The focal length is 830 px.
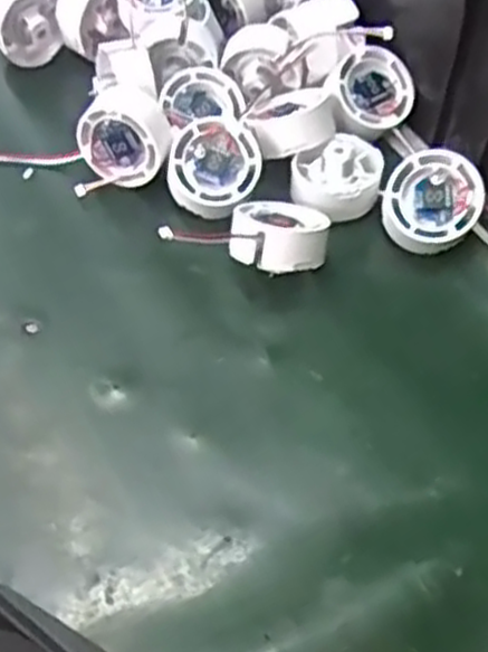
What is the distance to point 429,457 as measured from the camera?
1.389ft

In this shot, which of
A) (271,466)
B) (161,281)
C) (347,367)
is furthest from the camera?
(161,281)

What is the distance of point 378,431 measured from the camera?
1.414 ft

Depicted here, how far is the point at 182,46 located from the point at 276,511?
323 millimetres

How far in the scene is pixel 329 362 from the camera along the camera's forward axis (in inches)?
18.10

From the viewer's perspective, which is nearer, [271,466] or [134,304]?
[271,466]

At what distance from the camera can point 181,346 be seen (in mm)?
456

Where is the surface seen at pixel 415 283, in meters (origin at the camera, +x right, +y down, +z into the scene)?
(0.101, -0.023, 0.505)

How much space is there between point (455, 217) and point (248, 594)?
0.257m

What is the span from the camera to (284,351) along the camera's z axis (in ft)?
1.557

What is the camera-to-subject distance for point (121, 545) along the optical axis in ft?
1.243

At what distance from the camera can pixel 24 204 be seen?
51.5cm

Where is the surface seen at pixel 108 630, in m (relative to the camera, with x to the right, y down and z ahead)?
(-0.060, 0.135, 0.354)

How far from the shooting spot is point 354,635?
357 mm

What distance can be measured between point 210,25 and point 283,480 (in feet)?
1.121

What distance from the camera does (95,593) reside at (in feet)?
1.194

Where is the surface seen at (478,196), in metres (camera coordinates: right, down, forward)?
(0.134, -0.072, 0.499)

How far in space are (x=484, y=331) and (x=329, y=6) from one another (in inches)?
10.03

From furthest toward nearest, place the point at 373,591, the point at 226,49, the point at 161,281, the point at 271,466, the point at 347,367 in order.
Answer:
the point at 226,49, the point at 161,281, the point at 347,367, the point at 271,466, the point at 373,591

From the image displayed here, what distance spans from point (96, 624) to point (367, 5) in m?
0.443

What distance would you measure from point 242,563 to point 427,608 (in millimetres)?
85

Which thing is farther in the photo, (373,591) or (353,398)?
(353,398)
